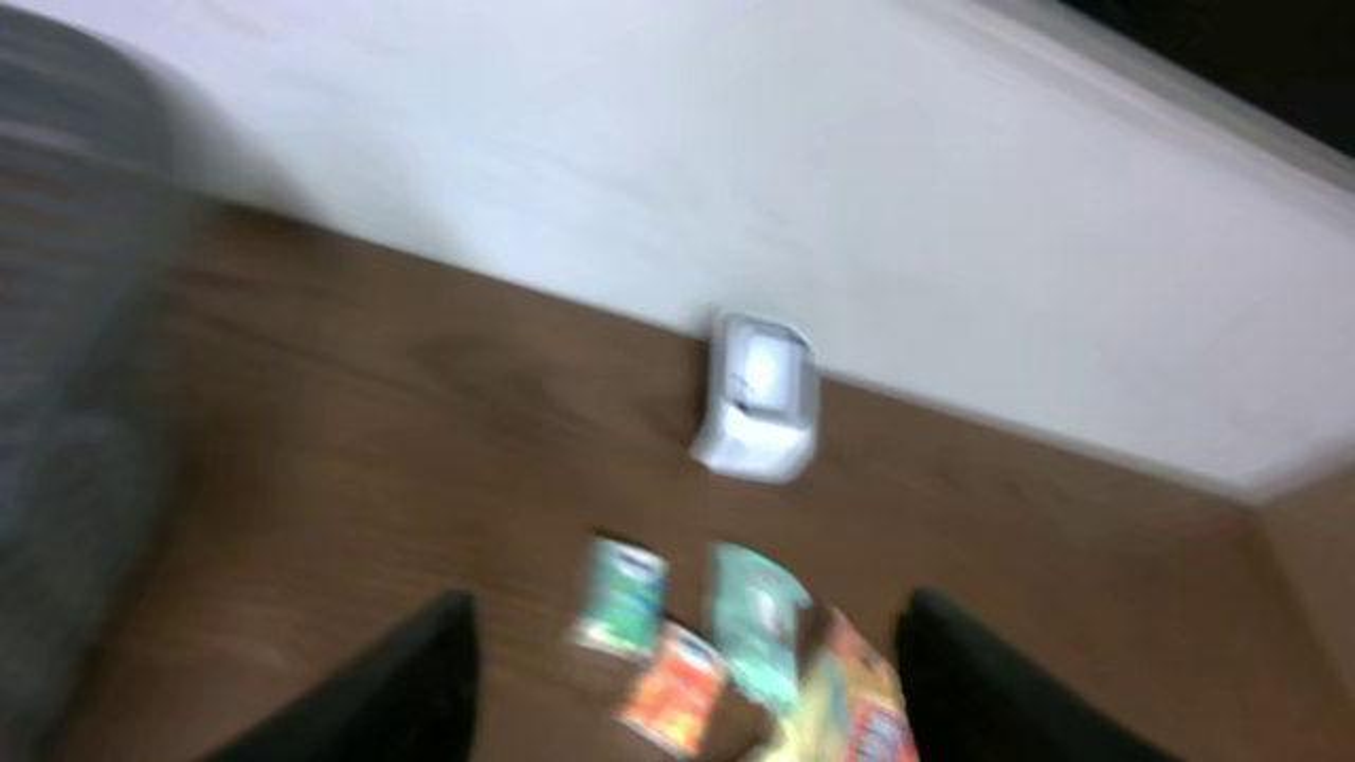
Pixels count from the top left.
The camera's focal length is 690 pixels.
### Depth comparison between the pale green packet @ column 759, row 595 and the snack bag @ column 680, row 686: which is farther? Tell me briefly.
The more distant is the pale green packet.

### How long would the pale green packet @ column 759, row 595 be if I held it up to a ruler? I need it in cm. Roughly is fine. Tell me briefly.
Somewhere around 12 cm.

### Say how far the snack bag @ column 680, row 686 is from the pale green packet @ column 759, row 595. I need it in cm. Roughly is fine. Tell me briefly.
About 10 cm.

